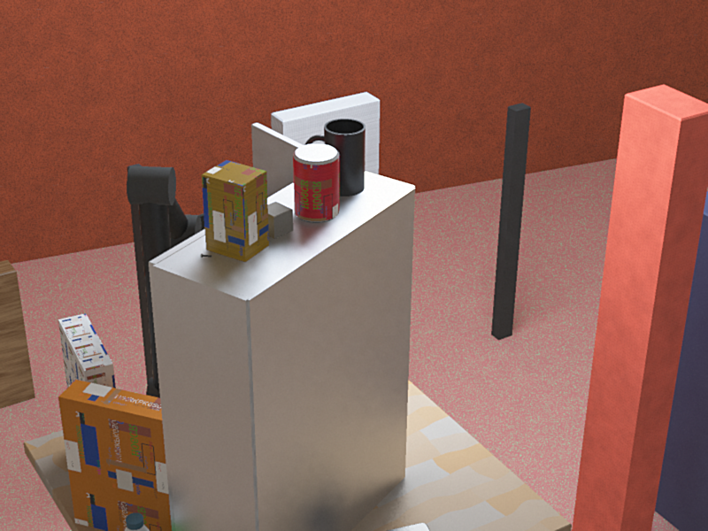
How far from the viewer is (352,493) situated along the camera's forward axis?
2240mm

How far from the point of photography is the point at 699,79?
5810 mm

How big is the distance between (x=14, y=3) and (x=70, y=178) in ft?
2.41

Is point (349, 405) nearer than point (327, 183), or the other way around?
point (327, 183)

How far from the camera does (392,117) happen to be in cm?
527.2

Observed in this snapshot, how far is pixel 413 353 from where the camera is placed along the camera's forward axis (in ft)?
14.34

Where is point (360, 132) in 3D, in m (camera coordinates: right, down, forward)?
(0.011, -0.220, 2.029)

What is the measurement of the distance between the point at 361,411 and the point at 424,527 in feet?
0.90

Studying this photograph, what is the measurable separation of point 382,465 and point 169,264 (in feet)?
2.21

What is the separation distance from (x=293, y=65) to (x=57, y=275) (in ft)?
4.14

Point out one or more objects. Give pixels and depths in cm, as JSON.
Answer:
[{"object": "mug", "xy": [349, 151], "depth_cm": 203.4}, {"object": "can", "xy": [316, 183], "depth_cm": 194.9}]

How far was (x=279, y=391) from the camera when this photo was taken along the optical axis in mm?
1919

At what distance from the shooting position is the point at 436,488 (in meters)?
2.39

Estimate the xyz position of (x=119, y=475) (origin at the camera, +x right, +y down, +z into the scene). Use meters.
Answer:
(-0.420, 0.375, 2.191)

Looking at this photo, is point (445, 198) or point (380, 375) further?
point (445, 198)

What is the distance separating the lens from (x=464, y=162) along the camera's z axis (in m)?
5.52

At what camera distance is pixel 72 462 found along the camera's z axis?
2.22m

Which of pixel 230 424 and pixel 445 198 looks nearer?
pixel 230 424
